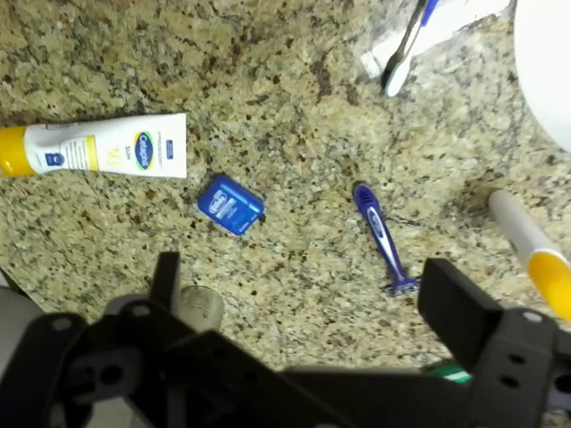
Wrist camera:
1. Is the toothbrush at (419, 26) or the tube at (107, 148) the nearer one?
The toothbrush, I think.
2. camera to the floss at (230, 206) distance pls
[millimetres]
Roughly 398 mm from the viewpoint.
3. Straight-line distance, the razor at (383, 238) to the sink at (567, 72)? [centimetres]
Best guess: 17.3 cm.
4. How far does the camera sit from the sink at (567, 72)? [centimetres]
31.1 cm, roughly.
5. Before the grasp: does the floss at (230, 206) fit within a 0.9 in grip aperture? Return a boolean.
False
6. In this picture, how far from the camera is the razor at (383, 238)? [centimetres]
I'd estimate 38.3 cm.
